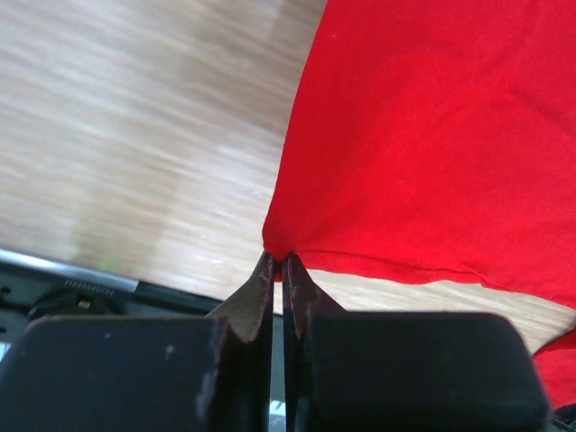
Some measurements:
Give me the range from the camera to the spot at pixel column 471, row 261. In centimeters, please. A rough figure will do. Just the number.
29
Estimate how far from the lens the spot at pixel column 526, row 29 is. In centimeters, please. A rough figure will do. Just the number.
19
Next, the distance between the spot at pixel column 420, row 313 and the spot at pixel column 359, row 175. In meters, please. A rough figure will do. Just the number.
0.20
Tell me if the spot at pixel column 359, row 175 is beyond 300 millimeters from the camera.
no
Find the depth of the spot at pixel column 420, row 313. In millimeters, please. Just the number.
35
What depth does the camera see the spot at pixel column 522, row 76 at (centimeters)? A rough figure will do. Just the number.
21
